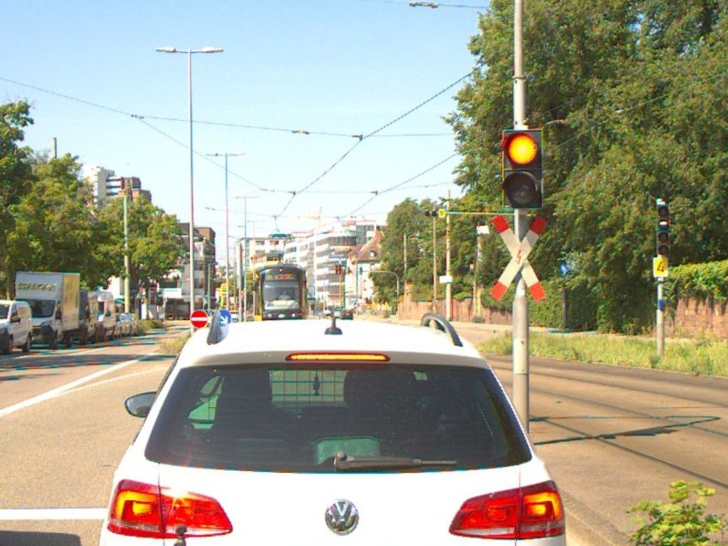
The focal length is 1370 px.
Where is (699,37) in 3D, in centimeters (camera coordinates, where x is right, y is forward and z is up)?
(1383, 5762, 927)

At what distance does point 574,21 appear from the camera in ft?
183

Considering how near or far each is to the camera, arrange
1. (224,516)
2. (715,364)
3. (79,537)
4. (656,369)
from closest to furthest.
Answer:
(224,516) < (79,537) < (715,364) < (656,369)

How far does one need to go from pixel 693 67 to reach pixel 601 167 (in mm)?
4985

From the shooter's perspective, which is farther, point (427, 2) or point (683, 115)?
point (683, 115)

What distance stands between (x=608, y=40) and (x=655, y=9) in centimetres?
224

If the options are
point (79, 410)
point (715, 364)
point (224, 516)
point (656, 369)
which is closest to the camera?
point (224, 516)

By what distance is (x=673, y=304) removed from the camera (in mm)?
51766

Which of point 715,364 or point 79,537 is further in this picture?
point 715,364

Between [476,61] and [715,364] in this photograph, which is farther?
[476,61]

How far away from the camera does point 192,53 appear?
160ft

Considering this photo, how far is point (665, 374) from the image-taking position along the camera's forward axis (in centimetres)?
2693

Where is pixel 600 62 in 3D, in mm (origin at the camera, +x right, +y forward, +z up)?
(9731, 57328, 8245)

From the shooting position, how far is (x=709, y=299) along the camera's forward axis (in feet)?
155

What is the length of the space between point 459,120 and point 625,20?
28.4 feet

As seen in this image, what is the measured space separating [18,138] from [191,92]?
10098 mm

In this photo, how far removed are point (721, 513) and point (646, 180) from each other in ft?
147

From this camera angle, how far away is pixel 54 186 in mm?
71319

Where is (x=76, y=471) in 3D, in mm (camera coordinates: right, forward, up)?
(-2698, 12745, -1771)

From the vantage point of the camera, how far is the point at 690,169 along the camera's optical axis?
5075 cm

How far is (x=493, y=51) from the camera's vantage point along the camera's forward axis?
57.9 m

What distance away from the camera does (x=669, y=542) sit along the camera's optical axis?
778cm

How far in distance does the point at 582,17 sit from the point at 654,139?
6054 millimetres
